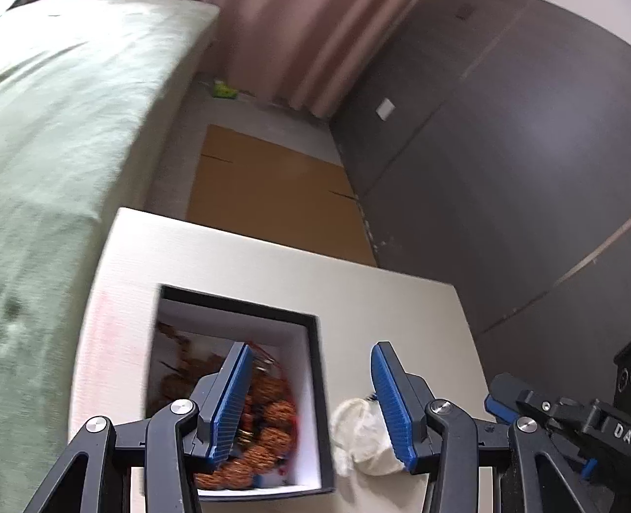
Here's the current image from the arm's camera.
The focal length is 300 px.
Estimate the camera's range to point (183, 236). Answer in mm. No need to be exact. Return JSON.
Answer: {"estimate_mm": 248}
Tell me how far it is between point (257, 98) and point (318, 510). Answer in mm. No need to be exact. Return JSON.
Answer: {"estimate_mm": 1633}
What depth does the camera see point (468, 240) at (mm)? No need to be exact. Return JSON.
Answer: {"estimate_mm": 779}
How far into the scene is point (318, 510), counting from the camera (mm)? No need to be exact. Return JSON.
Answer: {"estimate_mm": 162}
